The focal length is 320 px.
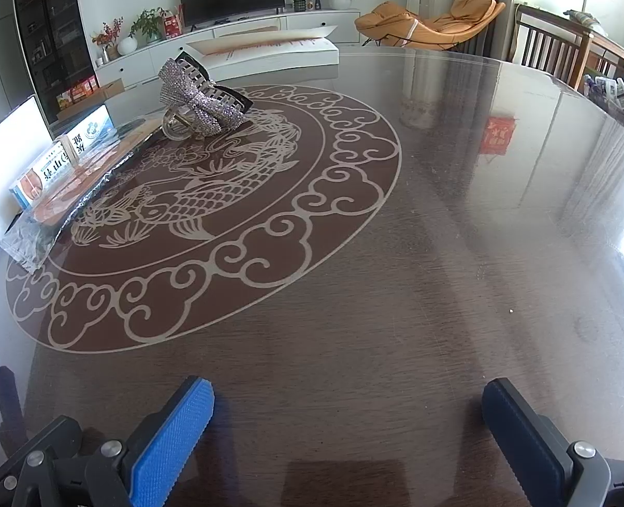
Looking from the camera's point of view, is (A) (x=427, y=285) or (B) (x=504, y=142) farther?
(B) (x=504, y=142)

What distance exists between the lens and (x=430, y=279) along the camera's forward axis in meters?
0.15

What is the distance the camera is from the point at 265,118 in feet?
0.92

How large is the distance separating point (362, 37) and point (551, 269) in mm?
2838

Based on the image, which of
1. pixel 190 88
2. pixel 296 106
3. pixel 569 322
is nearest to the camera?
pixel 569 322

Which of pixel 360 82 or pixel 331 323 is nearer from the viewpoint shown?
pixel 331 323

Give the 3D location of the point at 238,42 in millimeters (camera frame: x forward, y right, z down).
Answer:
(410, -121, -330)

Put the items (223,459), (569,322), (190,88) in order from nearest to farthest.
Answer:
(223,459)
(569,322)
(190,88)

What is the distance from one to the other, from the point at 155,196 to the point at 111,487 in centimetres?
20.4

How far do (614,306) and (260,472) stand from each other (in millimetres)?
207

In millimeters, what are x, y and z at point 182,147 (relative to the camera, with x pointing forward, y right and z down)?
(262, -118, -97)

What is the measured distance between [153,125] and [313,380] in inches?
11.63

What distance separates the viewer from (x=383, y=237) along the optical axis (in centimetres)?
16.7

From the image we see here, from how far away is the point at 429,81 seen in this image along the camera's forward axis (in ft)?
1.13

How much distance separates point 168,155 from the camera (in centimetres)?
25.6

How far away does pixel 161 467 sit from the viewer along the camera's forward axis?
0.07 m

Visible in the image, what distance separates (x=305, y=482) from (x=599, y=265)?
21.0cm

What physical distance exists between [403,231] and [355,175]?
5.8 cm

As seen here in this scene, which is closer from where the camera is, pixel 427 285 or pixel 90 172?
pixel 427 285

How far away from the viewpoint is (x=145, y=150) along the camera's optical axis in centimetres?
27.2

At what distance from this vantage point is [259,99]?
320 mm

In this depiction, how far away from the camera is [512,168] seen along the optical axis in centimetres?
21.1

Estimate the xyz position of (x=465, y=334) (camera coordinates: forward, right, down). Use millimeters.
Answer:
(126, 67, 35)
